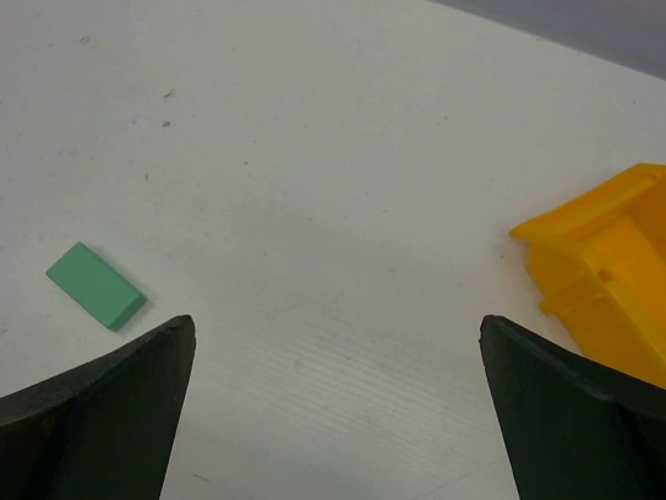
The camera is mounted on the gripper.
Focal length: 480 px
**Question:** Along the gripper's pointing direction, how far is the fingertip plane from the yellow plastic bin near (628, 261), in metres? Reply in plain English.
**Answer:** Ignoring sideways offset, the yellow plastic bin near (628, 261) is ahead of the fingertips along the gripper's axis by 0.143 metres.

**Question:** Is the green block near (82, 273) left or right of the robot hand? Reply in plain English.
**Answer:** With respect to the fingers, the green block near (82, 273) is located on the left.

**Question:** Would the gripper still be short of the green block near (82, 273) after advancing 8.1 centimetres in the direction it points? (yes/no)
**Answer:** Yes

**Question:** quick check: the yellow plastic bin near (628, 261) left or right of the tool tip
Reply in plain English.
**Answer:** Relative to the end effector, the yellow plastic bin near (628, 261) falls on the right.

